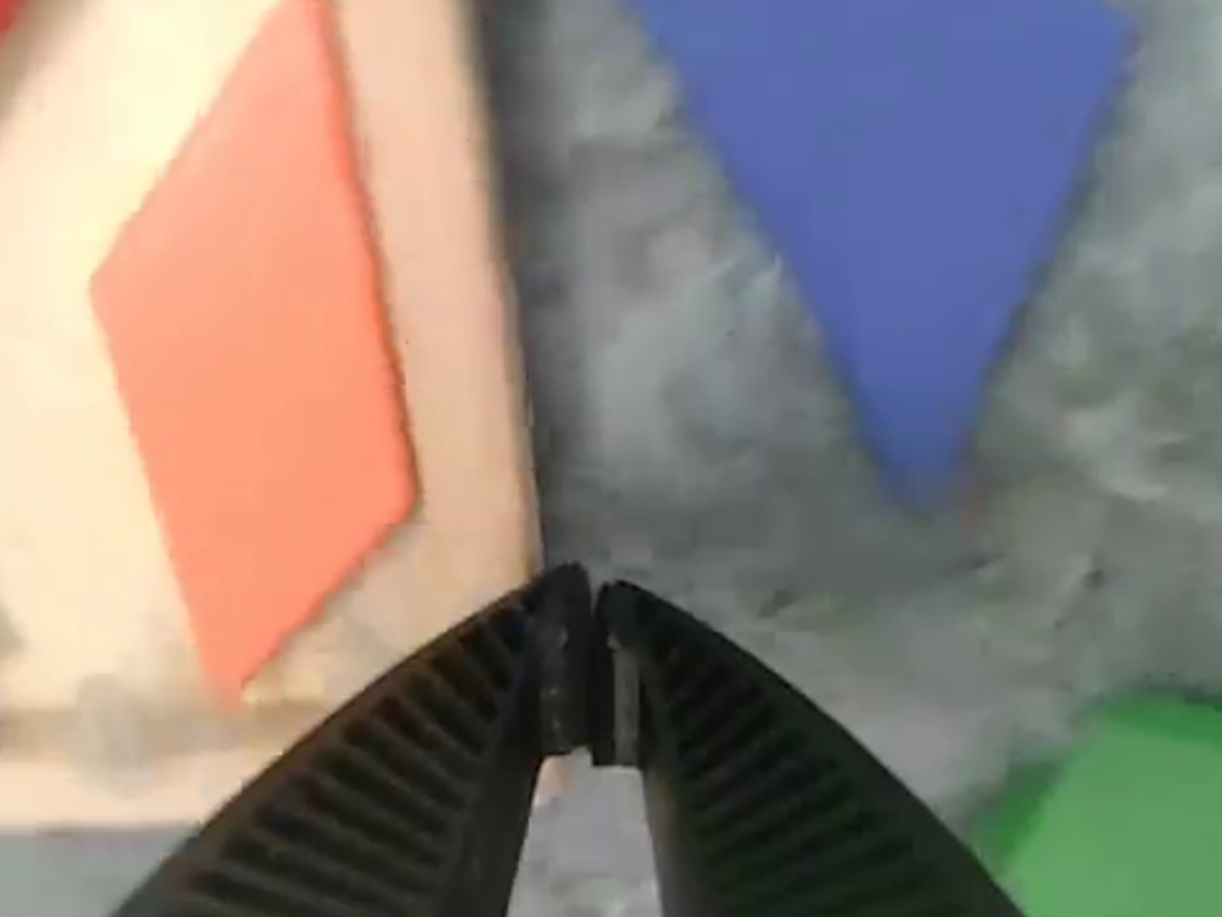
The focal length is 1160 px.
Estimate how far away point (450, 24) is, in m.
0.100
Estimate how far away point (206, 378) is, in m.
0.117
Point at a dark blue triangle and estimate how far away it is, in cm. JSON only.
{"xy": [884, 96], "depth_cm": 10.2}
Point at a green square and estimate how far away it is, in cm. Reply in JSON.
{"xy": [1179, 841], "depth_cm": 13.5}
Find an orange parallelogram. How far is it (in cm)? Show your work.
Position in the image: (255, 360)
Edge pixels: (110, 360), (383, 309)
Apparent span = √((383 - 110)² + (360 - 309)²) = 278 px
True span ≈ 2.9 cm
Distance = focal length · true span / apparent span = 1160 · 2.9 / 278 = 12.1 cm
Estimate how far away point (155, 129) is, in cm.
10.9
